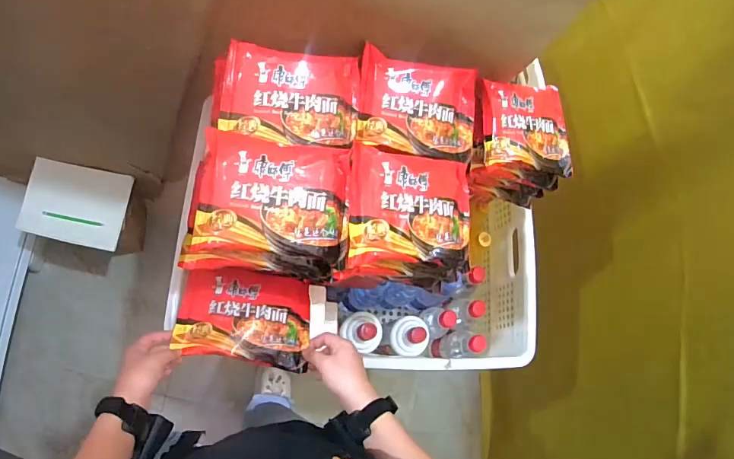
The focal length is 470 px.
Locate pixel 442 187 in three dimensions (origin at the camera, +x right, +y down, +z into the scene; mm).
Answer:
(96, -50, 581)

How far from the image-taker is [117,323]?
1.218m

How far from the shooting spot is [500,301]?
840 millimetres

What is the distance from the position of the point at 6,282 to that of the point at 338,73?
1.130 metres

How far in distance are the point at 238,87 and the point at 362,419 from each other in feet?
1.404

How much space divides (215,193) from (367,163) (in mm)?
180

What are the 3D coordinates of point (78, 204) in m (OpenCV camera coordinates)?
(-0.711, -0.053, 1.002)

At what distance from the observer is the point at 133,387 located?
450 mm

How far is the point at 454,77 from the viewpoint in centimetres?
61.9

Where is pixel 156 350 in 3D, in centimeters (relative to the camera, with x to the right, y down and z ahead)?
(-25.2, 15.6, 52.4)

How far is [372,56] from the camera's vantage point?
1.940ft

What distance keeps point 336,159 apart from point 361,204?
62 mm

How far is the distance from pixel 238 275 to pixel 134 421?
25.5 cm

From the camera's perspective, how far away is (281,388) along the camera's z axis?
1284 mm

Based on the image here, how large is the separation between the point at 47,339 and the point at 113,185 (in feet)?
1.712

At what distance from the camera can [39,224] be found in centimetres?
96.2

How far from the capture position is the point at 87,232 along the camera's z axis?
1.004m

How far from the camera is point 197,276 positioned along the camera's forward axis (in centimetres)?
62.1
